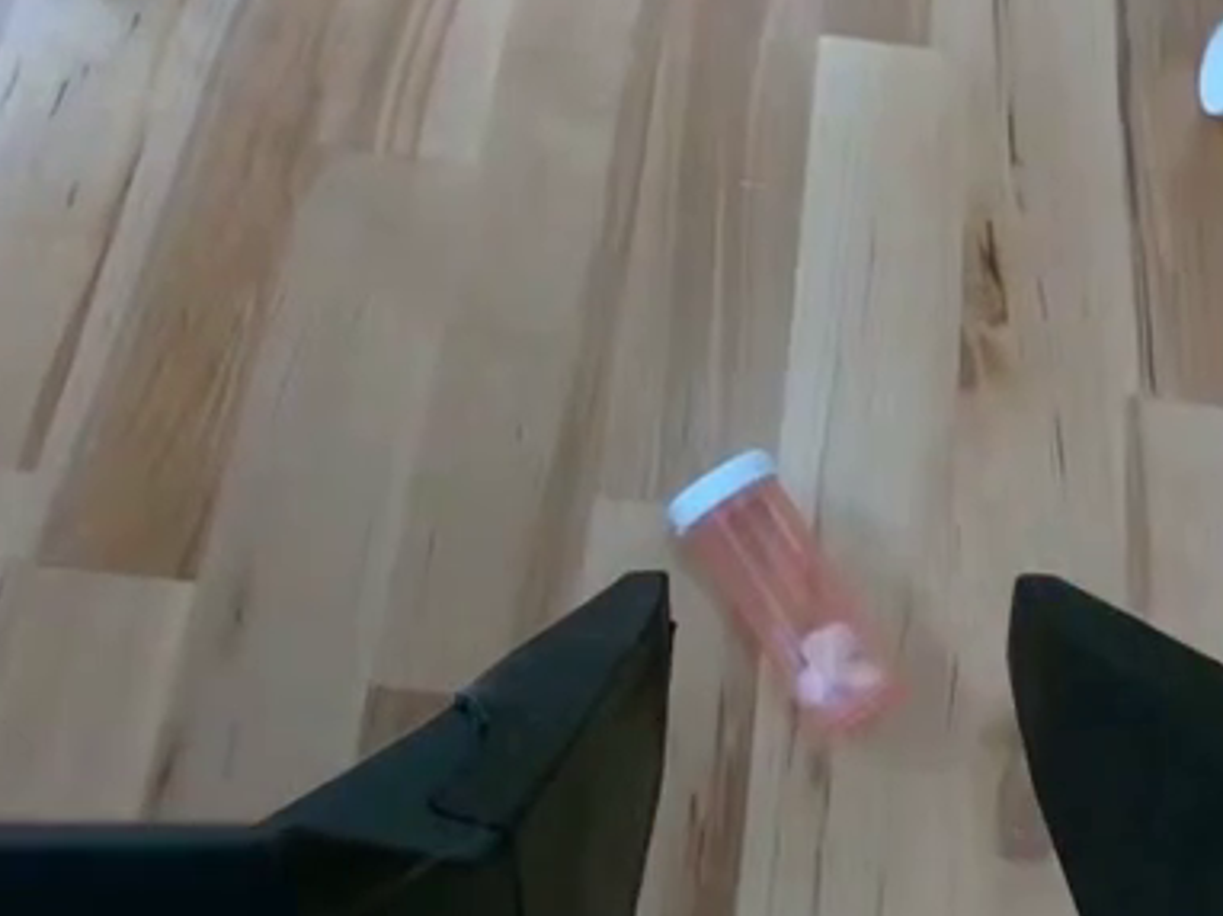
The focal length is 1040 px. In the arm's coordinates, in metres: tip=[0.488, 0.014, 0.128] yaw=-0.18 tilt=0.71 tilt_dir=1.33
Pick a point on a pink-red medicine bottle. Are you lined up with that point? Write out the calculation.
Pink-red medicine bottle: pixel (776, 581)
Spot straight below the gripper: (781, 737)
Error right in the picture ≈ -0.001 m
Error up in the picture ≈ 0.035 m
Picture right, in the arm's axes = (cos(yaw), sin(yaw)) = (cos(-0.18), sin(-0.18)) = (0.984, -0.179)
Picture up, in the arm's axes = (-sin(yaw), cos(yaw)) = (0.179, 0.984)
Move = error right * picture right + error up * picture up = -0.001 * (0.984, -0.179) + 0.035 * (0.179, 0.984) = (0.005, 0.035) m
New position = tip + move = (0.488, 0.014) + (0.005, 0.035) = (0.493, 0.049) m
Length of the move = sqrt(0.005^2 + 0.035^2) = 0.035 m
Lined up (within 0.02 m)? 0.035 >= 0.02, so no
